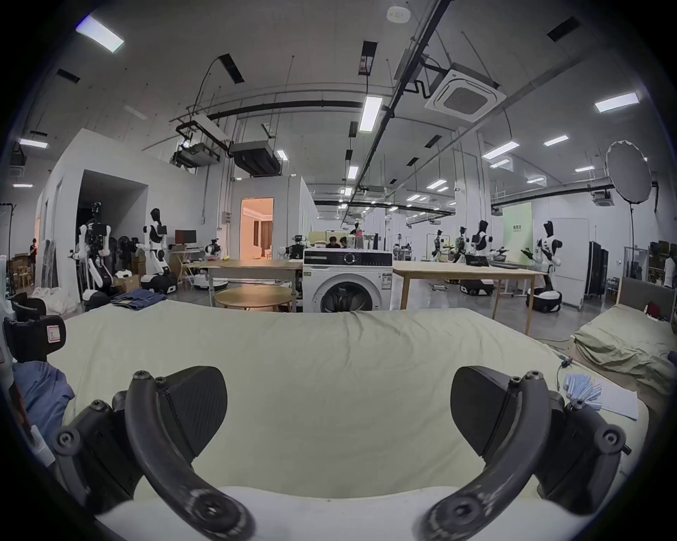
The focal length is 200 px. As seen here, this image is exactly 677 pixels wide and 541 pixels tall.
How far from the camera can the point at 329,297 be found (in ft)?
4.413

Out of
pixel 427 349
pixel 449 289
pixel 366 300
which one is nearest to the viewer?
pixel 427 349

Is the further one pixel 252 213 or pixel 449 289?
pixel 252 213

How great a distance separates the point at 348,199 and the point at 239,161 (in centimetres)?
461.6

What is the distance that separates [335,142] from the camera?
6.972 m

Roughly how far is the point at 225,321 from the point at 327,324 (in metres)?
0.415

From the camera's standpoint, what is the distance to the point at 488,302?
3.019m

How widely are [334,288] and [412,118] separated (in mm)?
6659

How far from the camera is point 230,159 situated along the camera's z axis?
5300mm

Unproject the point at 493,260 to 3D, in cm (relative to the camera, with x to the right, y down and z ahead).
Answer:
(326.5, -22.6, 341.8)

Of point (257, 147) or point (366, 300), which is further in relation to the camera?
point (257, 147)

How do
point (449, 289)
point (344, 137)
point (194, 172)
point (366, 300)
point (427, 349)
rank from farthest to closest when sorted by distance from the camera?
1. point (344, 137)
2. point (194, 172)
3. point (449, 289)
4. point (366, 300)
5. point (427, 349)

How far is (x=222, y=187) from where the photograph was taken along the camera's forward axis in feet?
17.083

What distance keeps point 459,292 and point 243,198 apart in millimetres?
6706

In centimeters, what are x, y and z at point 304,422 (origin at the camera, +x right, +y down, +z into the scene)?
(-6.0, 26.6, 28.3)

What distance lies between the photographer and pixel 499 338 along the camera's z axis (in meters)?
0.556

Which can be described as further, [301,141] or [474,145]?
[301,141]

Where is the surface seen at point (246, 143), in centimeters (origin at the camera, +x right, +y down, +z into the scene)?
(-241.4, -333.1, 422.2)

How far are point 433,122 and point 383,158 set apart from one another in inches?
127.18

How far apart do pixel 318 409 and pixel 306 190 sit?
753.3cm

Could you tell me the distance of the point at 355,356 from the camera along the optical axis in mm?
521

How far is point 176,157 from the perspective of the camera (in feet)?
12.587

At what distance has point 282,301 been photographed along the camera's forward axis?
1557mm
